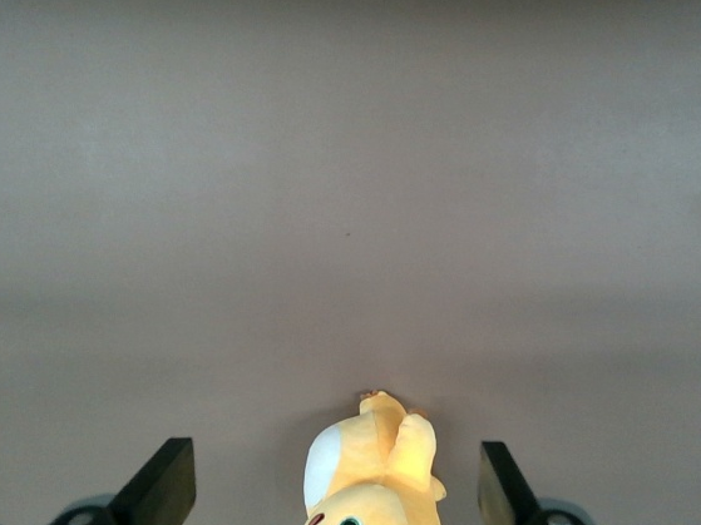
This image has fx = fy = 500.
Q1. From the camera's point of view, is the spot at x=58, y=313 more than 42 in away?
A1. No.

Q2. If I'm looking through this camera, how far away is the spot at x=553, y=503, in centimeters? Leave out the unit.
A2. 59.1

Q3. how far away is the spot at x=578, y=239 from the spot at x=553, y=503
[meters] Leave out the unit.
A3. 0.327

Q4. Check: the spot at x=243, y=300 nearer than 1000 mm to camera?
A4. Yes.

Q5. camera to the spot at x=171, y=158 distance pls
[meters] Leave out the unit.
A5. 0.533

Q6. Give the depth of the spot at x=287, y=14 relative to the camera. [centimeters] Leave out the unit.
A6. 50.9

